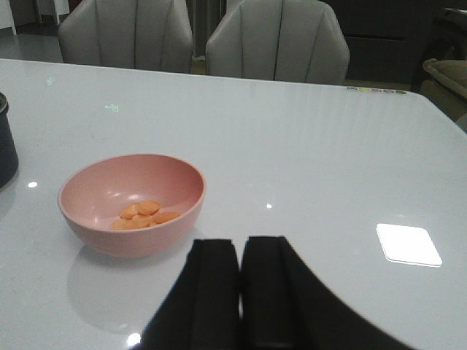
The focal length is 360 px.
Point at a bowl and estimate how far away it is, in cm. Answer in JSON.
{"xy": [93, 197], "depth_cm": 37.0}
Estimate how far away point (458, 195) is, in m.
0.473
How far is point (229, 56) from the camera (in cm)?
124.0
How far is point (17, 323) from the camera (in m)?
0.276
